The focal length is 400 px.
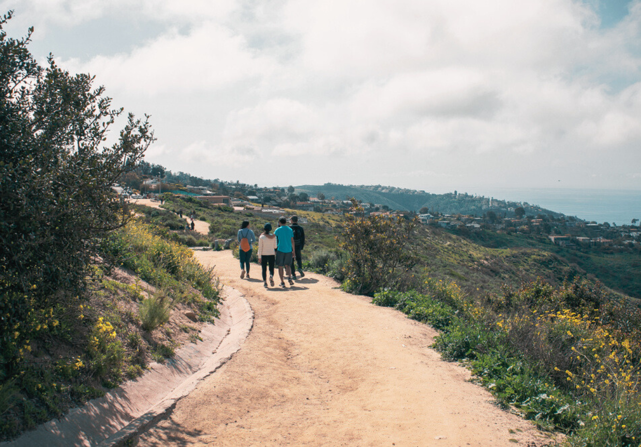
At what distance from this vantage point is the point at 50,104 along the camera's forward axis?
3.79 m

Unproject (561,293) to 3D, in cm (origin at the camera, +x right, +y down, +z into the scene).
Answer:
(661, 193, 1102)

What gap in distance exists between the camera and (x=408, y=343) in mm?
6176

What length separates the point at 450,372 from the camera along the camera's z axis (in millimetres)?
5090

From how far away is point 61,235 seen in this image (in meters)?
3.35

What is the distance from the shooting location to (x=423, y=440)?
3.45 m

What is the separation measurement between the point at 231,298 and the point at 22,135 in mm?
6068

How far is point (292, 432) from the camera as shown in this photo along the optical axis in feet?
12.5

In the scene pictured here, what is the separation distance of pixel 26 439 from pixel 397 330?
17.2 ft

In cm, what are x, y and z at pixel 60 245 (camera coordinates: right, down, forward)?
(-218, 18, 338)

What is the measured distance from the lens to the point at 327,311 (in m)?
8.05

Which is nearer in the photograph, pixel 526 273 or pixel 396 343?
pixel 396 343

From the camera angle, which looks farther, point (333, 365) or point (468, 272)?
point (468, 272)

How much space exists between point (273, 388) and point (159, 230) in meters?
10.7

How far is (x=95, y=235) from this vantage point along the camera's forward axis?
376 cm

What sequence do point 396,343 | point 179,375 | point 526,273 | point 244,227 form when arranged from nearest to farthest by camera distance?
point 179,375 < point 396,343 < point 244,227 < point 526,273

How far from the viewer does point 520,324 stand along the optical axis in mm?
5570

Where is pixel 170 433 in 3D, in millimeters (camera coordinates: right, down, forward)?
(-1347, 1888, 3615)

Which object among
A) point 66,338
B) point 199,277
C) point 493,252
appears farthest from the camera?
point 493,252

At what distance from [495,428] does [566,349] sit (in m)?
2.40

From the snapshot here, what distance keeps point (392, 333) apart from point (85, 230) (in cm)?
481

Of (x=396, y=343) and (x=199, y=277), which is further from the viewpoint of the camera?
(x=199, y=277)

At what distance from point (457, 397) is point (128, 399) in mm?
3350
